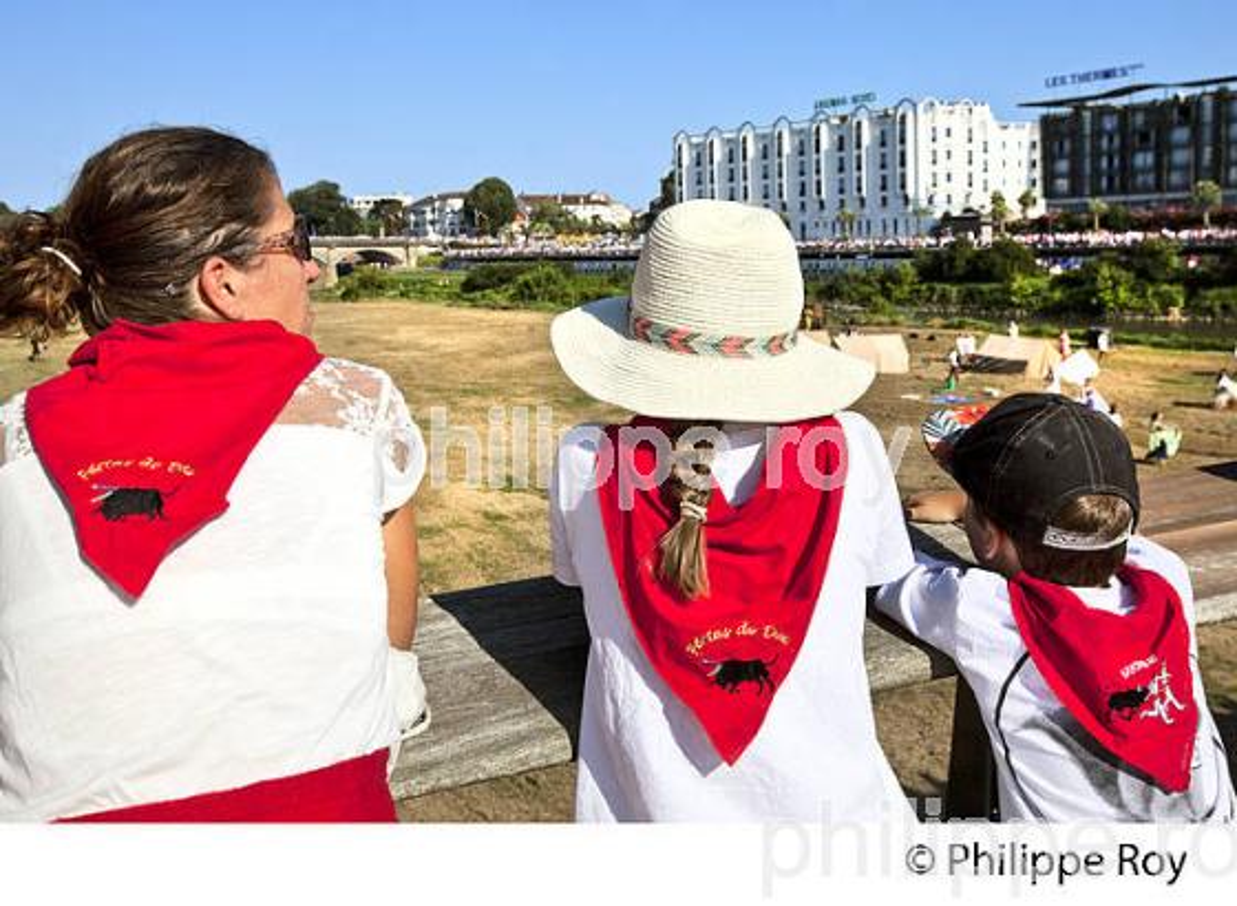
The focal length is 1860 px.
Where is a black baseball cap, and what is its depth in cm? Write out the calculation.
Position in the image: (1043, 465)
Endpoints: (953, 449), (1136, 482)
Size in pixels = sqrt((1136 - 953)**2 + (482 - 449)**2) = 186 px
Physical size ~ 21.8 cm
Depth = focal length * physical size / size in pixels = 1860 * 21.8 / 186 = 218.0 cm
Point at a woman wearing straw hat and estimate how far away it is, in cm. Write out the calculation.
Position in the image: (723, 538)
Endpoints: (701, 202), (741, 816)
Size in pixels = sqrt((741 - 701)**2 + (816 - 202)**2) = 615 px
Physical size ~ 70.7 cm
Depth = focal length * physical size / size in pixels = 1860 * 70.7 / 615 = 213.8 cm
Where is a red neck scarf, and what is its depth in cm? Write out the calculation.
Position in the image: (741, 577)
Endpoints: (719, 754), (780, 427)
Size in pixels = sqrt((780 - 719)**2 + (754 - 427)**2) = 333 px
Physical size ~ 37.3 cm
Depth = focal length * physical size / size in pixels = 1860 * 37.3 / 333 = 208.3 cm
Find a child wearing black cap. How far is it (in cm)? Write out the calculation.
Position in the image: (1068, 624)
Endpoints: (992, 412), (1143, 818)
Size in pixels = sqrt((1143 - 992)**2 + (818 - 412)**2) = 433 px
Physical size ~ 50.9 cm
Depth = focal length * physical size / size in pixels = 1860 * 50.9 / 433 = 218.6 cm
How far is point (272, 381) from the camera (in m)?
1.867
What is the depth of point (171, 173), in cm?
192.6
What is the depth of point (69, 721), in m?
1.803
